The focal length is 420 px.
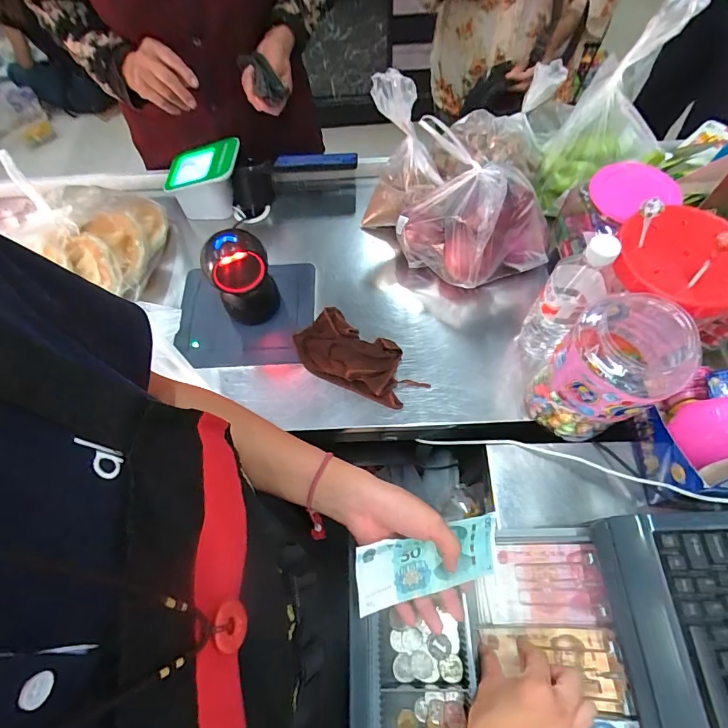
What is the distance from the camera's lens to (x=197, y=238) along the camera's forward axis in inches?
32.91

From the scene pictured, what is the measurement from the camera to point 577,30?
852mm

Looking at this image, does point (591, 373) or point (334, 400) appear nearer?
point (591, 373)

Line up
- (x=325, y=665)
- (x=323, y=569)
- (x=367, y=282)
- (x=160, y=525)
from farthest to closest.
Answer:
(x=367, y=282) > (x=323, y=569) > (x=325, y=665) > (x=160, y=525)

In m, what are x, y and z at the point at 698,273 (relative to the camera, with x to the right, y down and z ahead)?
(0.363, -0.098, 0.454)

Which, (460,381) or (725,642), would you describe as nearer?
(725,642)

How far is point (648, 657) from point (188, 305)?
75.6 centimetres

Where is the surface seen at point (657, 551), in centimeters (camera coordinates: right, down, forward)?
(28.6, 18.2, 40.7)

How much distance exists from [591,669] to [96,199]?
92.7 cm

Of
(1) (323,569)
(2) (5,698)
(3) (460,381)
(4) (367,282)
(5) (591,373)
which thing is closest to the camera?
(2) (5,698)

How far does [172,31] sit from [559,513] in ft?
2.90

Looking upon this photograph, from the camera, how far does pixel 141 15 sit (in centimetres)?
60.5

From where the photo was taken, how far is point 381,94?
23.80 inches

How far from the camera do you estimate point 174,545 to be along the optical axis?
222 mm

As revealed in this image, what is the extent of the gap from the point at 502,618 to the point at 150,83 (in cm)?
87.6

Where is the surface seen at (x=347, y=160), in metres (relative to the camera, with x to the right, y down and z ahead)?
(-0.032, -0.391, 0.802)

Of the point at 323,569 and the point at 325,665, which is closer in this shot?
the point at 325,665

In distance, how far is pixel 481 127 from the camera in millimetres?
697

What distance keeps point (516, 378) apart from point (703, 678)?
0.38 meters

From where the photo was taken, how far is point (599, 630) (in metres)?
0.43

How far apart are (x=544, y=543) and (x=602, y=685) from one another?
0.440ft

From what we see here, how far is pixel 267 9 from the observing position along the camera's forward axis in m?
0.74

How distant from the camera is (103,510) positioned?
19.6cm
